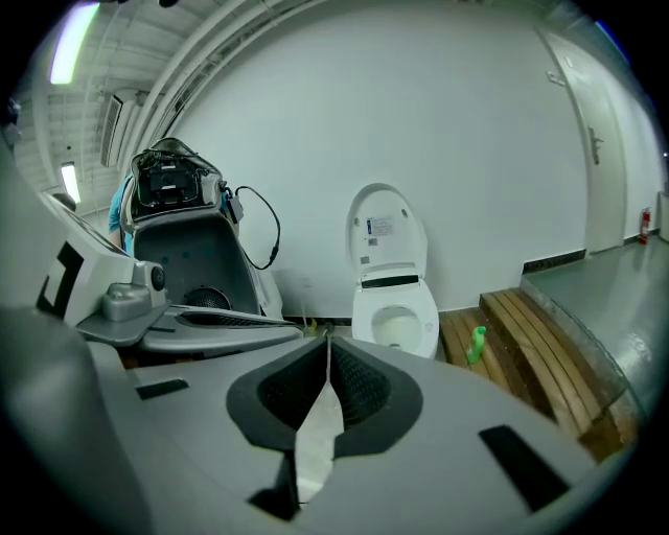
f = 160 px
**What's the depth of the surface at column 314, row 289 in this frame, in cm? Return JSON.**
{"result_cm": 116.9}

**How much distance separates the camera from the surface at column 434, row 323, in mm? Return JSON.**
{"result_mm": 520}

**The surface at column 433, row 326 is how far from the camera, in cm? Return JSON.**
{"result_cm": 51.2}

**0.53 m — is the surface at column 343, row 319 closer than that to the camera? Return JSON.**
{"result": false}

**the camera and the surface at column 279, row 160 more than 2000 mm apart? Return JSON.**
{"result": false}

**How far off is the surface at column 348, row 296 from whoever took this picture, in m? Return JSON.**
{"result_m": 1.109}

